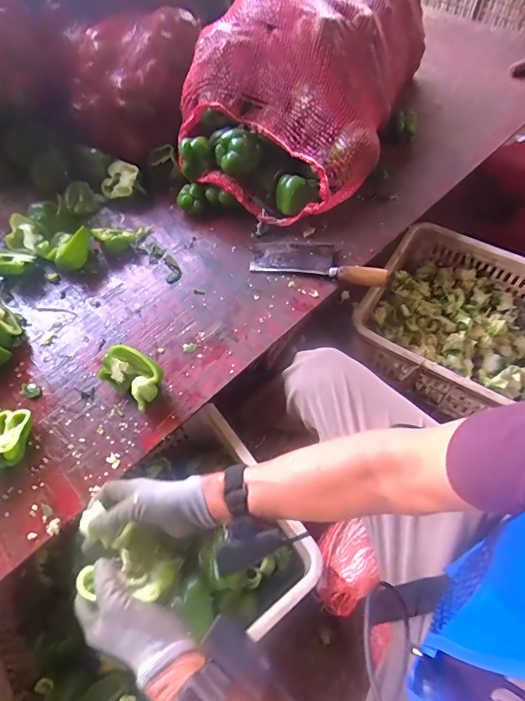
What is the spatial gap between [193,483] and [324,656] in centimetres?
57.5

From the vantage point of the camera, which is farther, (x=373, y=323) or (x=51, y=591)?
(x=373, y=323)

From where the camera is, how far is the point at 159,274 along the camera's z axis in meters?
0.791

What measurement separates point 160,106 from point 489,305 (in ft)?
2.887

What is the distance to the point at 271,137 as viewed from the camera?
800 millimetres

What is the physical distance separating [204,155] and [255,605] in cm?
83.2

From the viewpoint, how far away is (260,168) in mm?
847

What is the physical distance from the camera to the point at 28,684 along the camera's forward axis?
2.308 feet

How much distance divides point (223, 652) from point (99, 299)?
600mm

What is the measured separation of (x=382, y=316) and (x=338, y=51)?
0.538 m

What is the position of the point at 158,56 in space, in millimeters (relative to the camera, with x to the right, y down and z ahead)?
(-222, -624, 861)

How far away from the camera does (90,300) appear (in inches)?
29.82

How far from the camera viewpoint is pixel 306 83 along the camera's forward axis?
77.4 cm

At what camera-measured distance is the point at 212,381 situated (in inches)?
26.16

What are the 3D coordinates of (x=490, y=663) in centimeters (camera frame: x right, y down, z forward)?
(13.9, 19.1, 24.7)

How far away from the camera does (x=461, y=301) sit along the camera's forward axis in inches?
37.66

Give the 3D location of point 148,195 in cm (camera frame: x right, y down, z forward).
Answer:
(-25.6, -34.6, 90.6)

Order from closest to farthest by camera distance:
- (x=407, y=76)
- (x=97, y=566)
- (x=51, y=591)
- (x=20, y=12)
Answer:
(x=97, y=566) < (x=51, y=591) < (x=20, y=12) < (x=407, y=76)

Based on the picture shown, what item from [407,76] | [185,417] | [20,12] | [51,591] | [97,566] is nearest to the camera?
[97,566]

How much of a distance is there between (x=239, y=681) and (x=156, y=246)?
71.4 cm

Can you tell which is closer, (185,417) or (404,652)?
(404,652)

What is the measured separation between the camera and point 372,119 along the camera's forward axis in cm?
83.6

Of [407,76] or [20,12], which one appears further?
[407,76]
